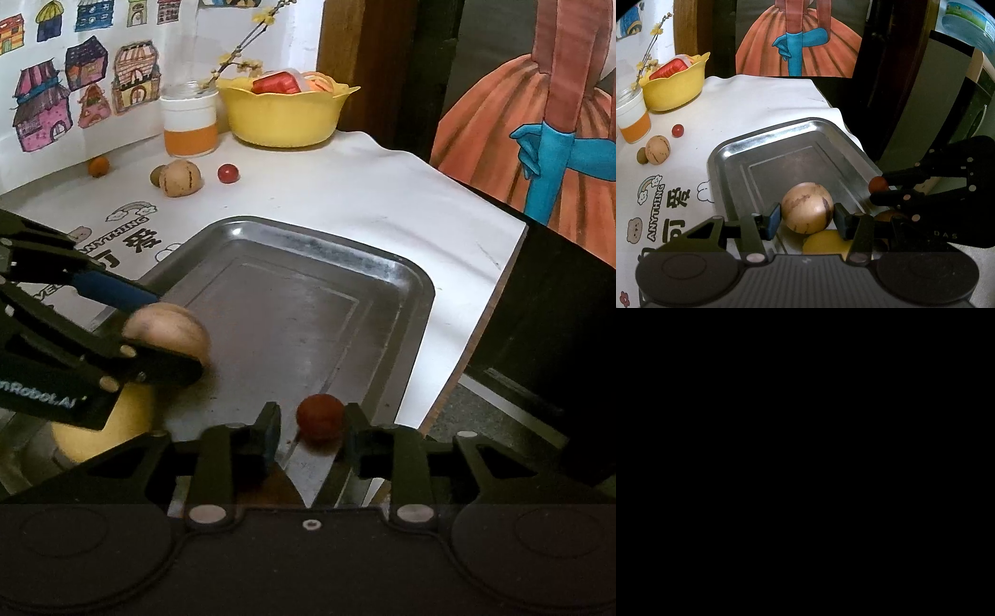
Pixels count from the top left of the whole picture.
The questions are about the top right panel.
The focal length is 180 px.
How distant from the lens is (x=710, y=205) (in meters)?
0.18

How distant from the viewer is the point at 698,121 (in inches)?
11.56

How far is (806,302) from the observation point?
39 mm

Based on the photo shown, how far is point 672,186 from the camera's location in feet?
0.61

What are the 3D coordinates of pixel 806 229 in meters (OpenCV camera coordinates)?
(0.000, 0.052, 0.135)

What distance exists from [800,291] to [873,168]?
20.6 centimetres

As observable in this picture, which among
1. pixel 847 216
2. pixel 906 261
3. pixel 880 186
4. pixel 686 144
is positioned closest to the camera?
pixel 906 261

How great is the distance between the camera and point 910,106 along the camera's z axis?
2.130ft

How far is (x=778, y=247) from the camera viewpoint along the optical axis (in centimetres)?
15.9

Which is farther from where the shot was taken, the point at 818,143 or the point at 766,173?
the point at 818,143

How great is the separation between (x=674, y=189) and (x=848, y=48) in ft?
2.90

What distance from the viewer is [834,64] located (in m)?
0.76

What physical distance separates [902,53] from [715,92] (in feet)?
2.58

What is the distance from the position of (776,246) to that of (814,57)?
797mm

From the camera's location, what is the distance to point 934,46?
0.42 meters

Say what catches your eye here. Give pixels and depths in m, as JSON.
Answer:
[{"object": "striped tan fruit", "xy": [807, 208], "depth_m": 0.135}, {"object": "metal tray", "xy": [767, 145], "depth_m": 0.258}, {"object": "yellow fruit", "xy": [824, 242], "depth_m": 0.119}]

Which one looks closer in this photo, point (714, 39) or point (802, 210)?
point (802, 210)

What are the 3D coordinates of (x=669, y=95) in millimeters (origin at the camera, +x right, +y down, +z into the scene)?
(-294, -149, 269)
